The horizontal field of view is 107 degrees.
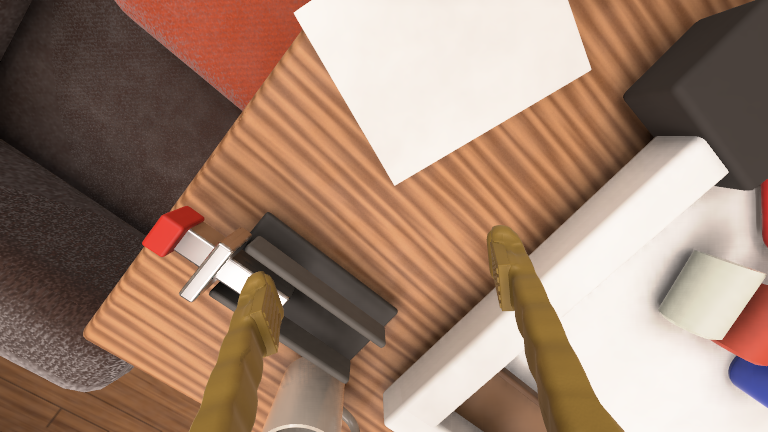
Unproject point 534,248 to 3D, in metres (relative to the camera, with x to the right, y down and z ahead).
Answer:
(0.171, 0.037, 0.329)

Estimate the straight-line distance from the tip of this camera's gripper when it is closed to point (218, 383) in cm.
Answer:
9.6

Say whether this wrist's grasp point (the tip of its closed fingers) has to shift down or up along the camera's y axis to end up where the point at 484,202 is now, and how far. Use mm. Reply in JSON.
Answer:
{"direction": "up", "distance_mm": 48}

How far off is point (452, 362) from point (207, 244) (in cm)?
26.1

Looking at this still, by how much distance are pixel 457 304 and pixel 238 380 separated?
0.933ft

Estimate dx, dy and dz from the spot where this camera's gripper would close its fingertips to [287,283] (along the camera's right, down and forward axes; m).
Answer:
(-0.091, 0.031, 0.104)

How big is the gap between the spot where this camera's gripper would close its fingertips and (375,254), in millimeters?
149

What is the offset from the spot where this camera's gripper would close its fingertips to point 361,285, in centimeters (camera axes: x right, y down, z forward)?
(-2.3, 4.2, 14.1)

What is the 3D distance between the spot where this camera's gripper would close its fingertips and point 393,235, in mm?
145

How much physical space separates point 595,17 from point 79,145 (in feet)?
3.114

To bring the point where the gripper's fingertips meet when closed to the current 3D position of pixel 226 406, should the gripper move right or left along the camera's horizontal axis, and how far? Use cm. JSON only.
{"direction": "left", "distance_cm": 4.8}

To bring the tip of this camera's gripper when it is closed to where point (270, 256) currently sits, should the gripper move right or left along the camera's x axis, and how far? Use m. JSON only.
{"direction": "left", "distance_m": 0.100}

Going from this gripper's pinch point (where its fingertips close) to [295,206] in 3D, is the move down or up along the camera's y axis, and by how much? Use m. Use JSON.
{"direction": "up", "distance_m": 0.044}

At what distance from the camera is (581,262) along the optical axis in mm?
272

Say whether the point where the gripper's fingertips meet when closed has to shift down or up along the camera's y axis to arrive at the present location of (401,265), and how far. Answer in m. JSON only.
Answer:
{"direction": "down", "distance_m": 0.022}

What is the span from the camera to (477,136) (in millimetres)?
290

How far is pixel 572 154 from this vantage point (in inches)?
11.87

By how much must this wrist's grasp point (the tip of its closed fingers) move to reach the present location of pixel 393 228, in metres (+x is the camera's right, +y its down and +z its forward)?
(0.012, -0.020, 0.141)

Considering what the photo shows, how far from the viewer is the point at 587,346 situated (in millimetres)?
351

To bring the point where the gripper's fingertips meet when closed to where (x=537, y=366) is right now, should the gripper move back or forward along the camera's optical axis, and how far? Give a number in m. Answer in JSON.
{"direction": "back", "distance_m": 0.090}
